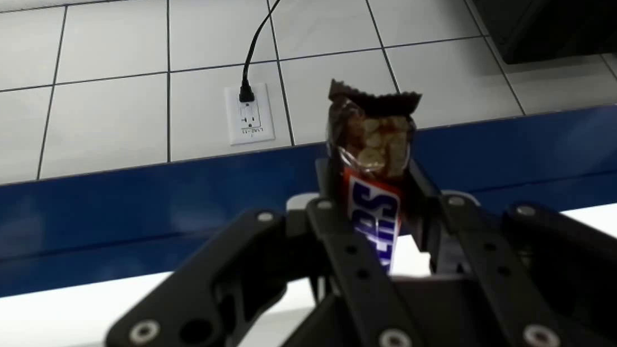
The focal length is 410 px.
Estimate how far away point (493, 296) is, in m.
0.080
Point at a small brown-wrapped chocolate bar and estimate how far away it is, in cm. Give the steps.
Pixel: (370, 123)
Endpoints: (329, 170), (403, 182)
Size in pixels = √((403 − 329)² + (182 − 170)²) = 75 px
Actual size ≈ 2.7 cm
Depth = focal length × actual size / size in pixels = 410 × 2.7 / 75 = 14.8 cm
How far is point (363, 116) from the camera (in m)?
0.144
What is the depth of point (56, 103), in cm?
70.9
